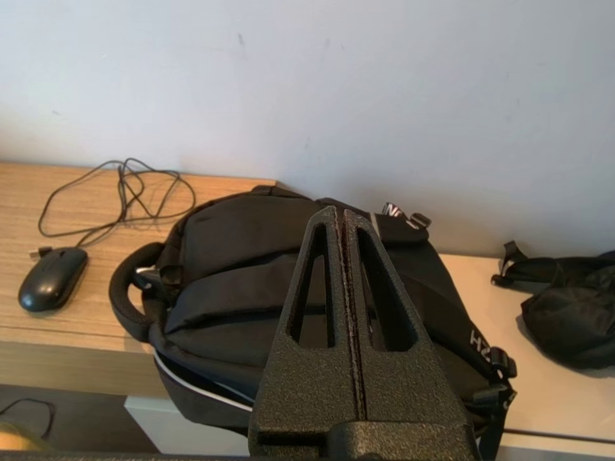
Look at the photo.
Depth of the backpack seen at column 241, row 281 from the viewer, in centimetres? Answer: 46.6 centimetres
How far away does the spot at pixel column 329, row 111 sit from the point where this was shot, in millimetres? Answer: 688 millimetres
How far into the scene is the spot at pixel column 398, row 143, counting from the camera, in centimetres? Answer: 71.7 centimetres
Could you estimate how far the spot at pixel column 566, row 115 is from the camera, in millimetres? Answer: 645 millimetres
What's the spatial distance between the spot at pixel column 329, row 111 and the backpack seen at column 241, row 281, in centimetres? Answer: 35.4 centimetres
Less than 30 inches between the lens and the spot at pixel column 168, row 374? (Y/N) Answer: Y
